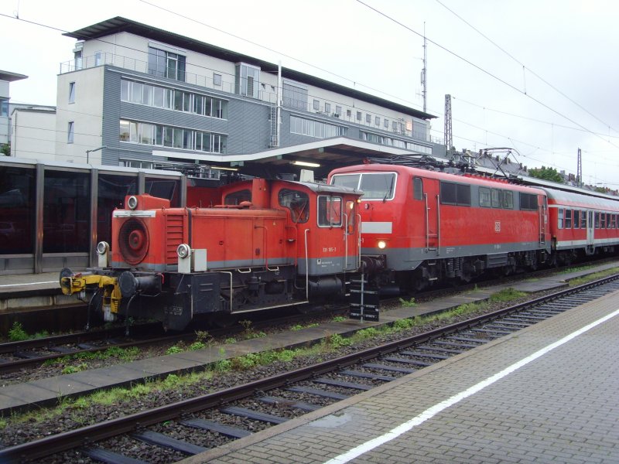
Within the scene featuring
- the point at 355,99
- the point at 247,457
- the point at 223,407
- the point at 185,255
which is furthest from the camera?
the point at 355,99

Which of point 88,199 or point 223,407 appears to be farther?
point 88,199

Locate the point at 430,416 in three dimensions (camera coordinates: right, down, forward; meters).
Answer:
(1.30, 1.98, 5.93)

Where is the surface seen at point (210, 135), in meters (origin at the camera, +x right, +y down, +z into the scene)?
(-8.03, -7.78, 44.62)

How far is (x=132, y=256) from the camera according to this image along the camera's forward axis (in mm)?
10727

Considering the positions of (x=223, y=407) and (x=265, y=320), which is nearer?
(x=223, y=407)

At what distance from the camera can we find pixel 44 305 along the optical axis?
37.7 ft

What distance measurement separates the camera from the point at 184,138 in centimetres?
4303

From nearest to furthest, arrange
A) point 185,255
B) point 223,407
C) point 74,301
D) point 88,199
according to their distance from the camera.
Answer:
1. point 223,407
2. point 185,255
3. point 74,301
4. point 88,199

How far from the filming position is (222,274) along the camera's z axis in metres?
10.5

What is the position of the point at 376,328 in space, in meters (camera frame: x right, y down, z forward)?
(1.41, 2.03, 11.63)

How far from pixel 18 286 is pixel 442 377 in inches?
357

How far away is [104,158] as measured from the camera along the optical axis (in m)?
38.2

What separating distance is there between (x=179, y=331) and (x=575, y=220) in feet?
75.3

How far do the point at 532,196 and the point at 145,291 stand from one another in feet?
58.9

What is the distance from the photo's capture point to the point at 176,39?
138ft

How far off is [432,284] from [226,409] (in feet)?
44.0

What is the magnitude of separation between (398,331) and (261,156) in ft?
38.8

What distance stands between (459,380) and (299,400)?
7.14 feet

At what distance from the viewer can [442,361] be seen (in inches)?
336

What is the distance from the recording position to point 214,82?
45.6 metres

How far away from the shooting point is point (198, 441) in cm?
559

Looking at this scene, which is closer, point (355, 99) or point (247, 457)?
point (247, 457)
